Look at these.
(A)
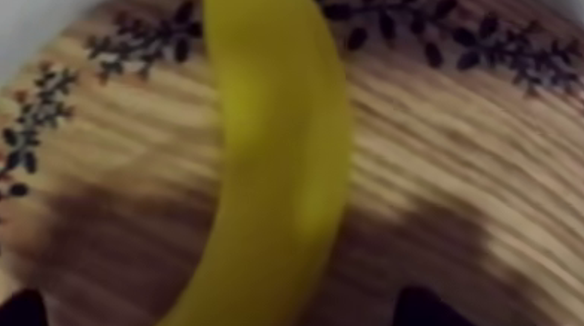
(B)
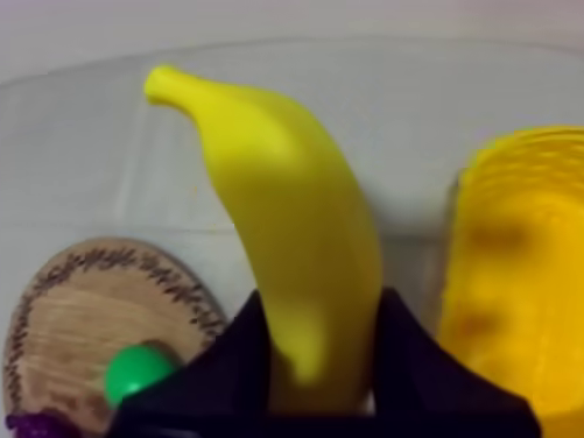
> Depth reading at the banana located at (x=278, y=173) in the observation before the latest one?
13.7 centimetres
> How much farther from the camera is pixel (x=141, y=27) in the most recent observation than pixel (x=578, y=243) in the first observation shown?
29.5 centimetres
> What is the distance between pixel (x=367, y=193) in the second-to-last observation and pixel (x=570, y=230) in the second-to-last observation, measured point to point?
6.3 centimetres
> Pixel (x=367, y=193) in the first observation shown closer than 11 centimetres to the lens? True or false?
false
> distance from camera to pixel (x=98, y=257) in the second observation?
42.2 centimetres
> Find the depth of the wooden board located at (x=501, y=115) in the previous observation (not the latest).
15.8 centimetres
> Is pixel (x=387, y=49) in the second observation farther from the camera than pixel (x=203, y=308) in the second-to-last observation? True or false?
true
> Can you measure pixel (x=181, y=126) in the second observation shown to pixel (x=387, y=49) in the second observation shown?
21.8 centimetres
